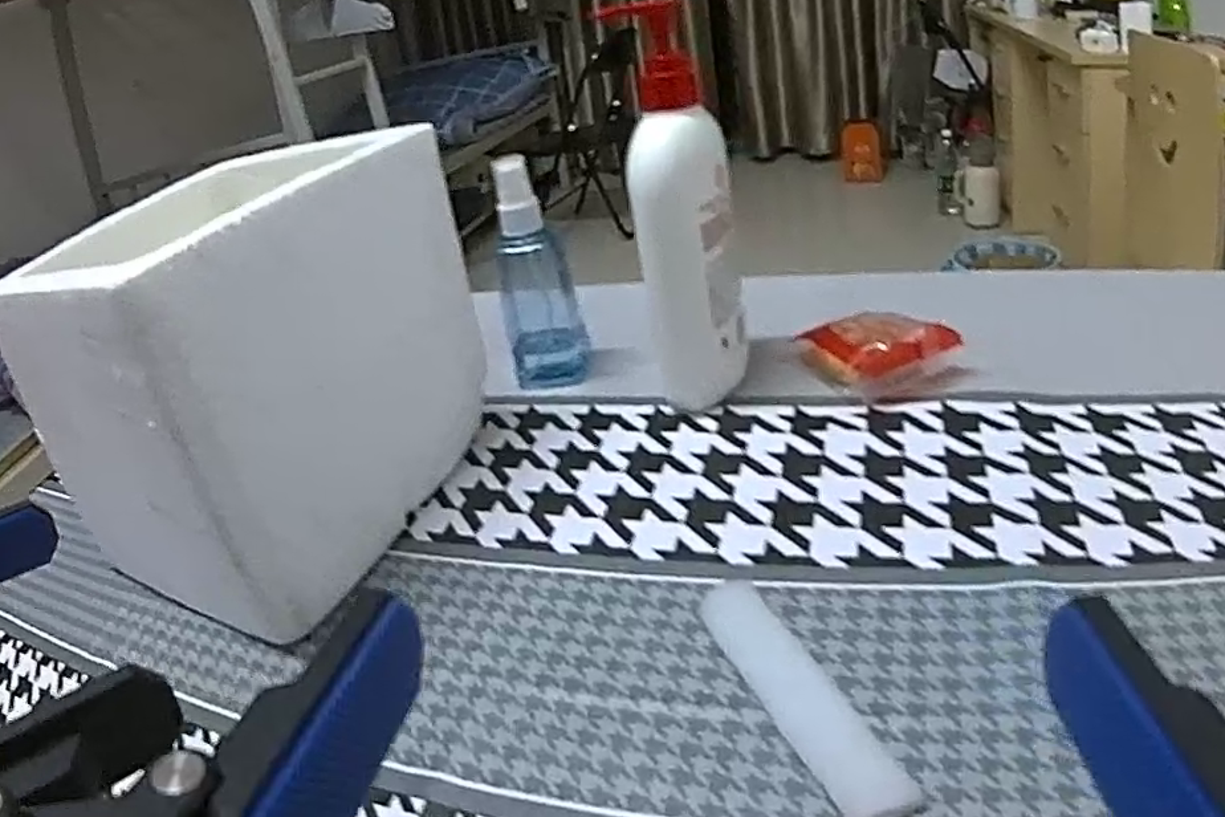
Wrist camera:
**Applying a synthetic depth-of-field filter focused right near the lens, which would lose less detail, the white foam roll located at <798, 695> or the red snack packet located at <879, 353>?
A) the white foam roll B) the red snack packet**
A)

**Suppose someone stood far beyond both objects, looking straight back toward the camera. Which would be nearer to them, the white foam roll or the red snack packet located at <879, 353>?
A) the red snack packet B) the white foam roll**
A)

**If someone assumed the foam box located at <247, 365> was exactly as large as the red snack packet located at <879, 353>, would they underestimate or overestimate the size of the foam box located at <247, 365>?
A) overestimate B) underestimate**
B)

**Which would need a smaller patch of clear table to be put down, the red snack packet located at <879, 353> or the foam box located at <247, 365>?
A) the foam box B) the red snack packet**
B)

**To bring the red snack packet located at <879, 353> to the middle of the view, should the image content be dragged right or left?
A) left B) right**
A)

